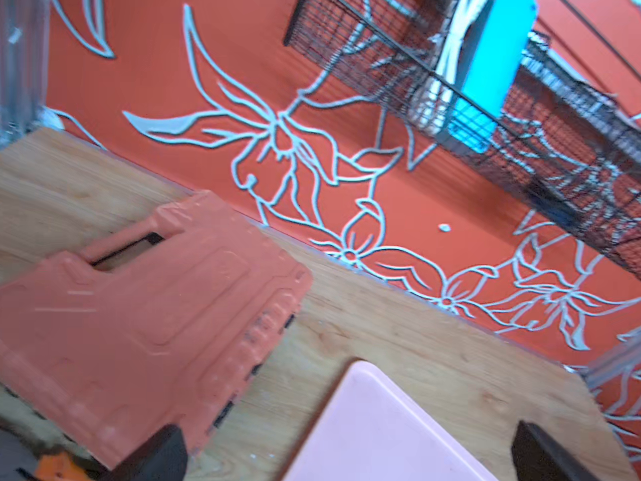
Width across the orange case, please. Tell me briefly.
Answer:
19.4 centimeters or so.
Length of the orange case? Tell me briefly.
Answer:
Looks like 27.4 centimeters.
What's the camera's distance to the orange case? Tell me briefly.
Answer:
27.1 centimeters.
